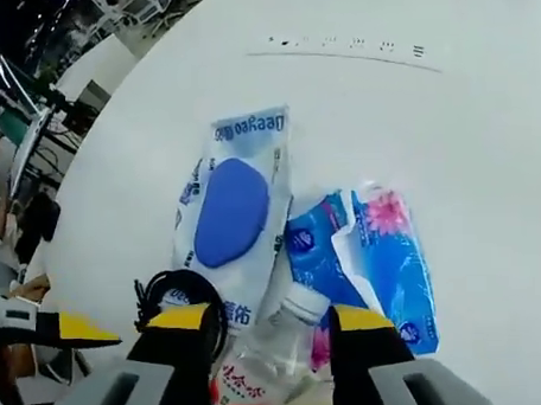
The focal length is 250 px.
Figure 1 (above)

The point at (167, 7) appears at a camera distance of 266.1 centimeters.
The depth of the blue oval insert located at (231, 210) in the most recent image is 24.1 centimeters.
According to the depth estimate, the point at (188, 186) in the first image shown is 28.1 centimeters from the camera.
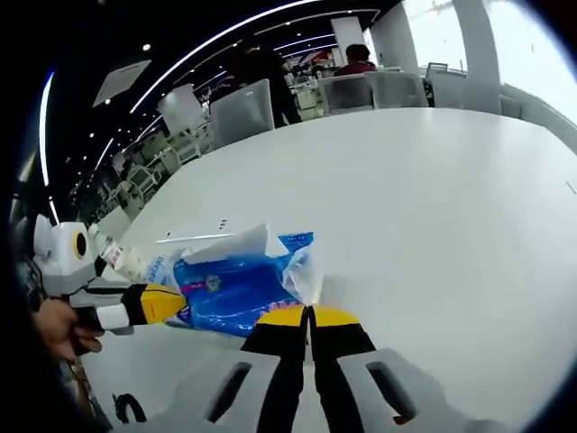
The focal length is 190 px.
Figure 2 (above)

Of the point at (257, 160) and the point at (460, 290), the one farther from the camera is the point at (257, 160).
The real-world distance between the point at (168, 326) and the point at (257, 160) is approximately 49.8 centimeters.
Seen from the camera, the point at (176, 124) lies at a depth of 394.6 centimeters.
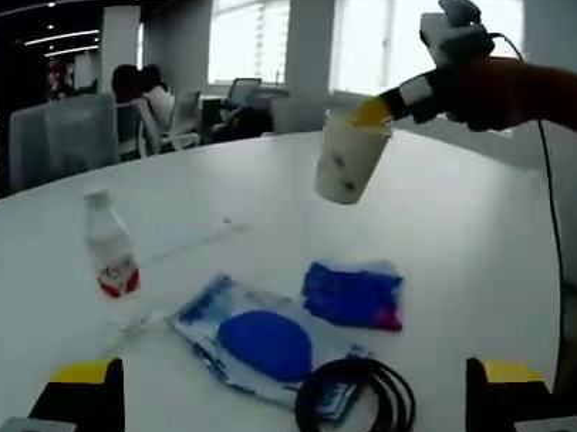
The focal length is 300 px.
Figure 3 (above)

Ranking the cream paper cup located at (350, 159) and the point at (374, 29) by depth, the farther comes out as the point at (374, 29).
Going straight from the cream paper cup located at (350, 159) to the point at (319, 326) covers 18.7 centimeters.
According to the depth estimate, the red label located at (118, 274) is 26.7 centimeters from the camera.
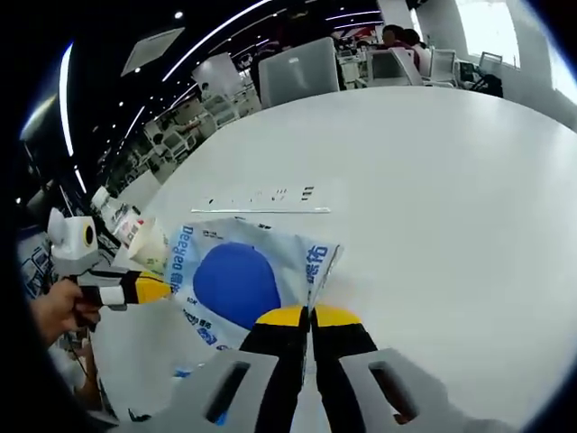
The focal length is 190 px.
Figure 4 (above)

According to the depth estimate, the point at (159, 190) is 60.9 centimeters from the camera.
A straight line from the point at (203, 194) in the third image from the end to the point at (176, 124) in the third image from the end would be 544.0 centimeters long.
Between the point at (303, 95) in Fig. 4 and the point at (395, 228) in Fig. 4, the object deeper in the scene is the point at (303, 95) in Fig. 4.
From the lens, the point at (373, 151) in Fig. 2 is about 39.8 centimeters away.
